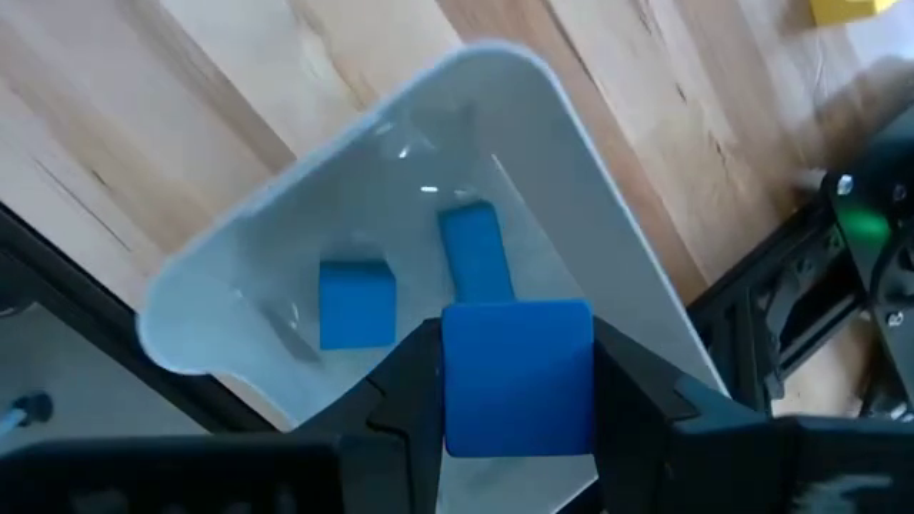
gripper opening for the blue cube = 3.0 centimeters.
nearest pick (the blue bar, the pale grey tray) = The pale grey tray.
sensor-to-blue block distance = 9.1 centimeters.
